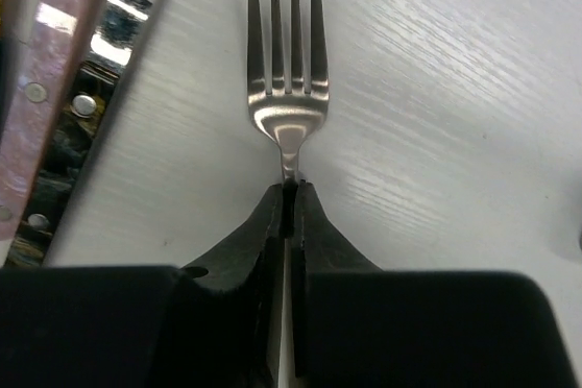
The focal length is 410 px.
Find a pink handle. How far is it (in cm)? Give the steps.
Location: (58, 41)
Edge pixels: (21, 60), (73, 74)
Size in the image = √((73 − 21)² + (74 − 60)²) = 54 px
Real size ≈ 1.5 cm
Distance from the camera = focal length × real size ÷ size in the image = 410 × 1.5 ÷ 54 = 11.4 cm
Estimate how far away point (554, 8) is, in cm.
13.5
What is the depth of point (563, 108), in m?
0.15
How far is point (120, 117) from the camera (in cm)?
13.3
